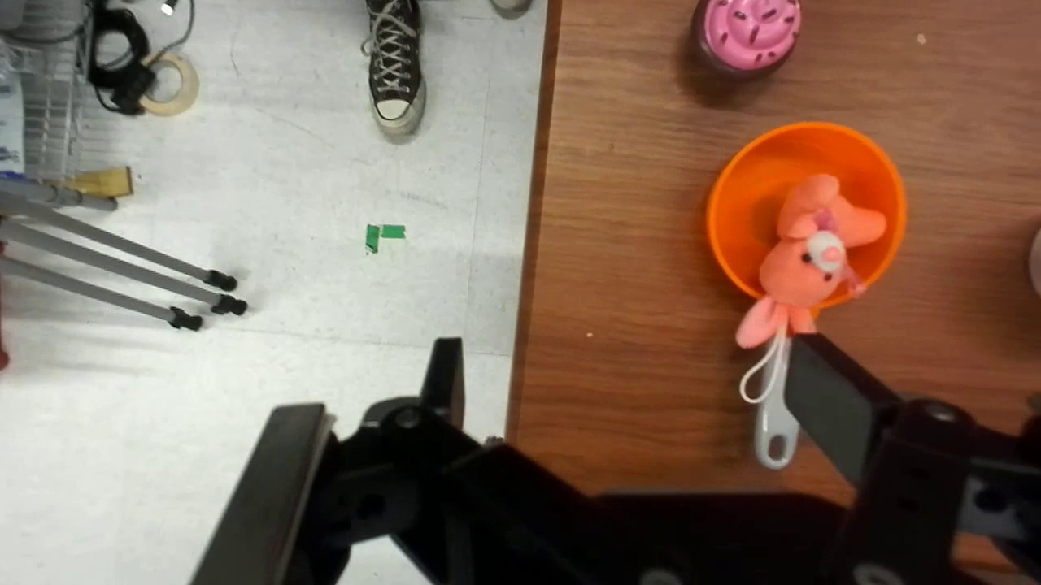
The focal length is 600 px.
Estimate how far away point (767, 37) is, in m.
0.269
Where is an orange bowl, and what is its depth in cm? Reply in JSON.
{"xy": [756, 191], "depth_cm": 31.1}
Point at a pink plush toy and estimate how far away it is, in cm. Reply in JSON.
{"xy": [790, 272], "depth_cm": 27.4}
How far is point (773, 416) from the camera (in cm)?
28.8
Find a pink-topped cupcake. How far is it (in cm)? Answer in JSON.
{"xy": [750, 32], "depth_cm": 26.9}
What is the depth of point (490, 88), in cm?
108.1
